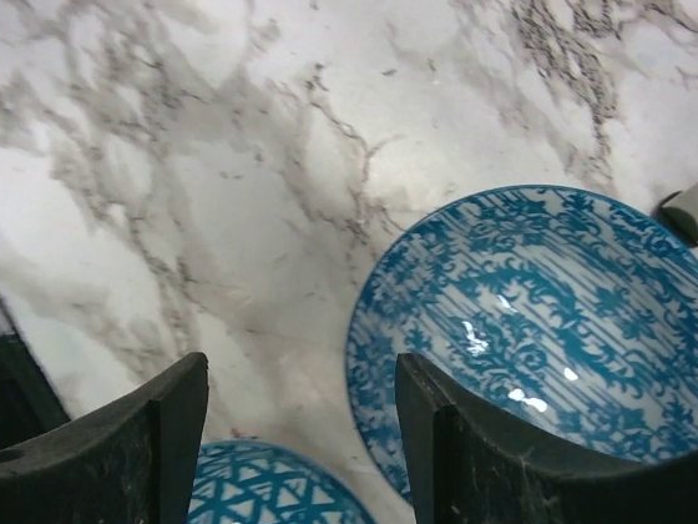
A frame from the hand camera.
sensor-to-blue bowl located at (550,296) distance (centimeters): 19.4
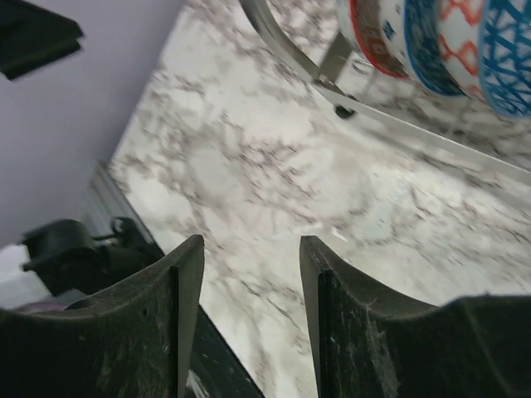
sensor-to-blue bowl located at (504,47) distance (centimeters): 14.1
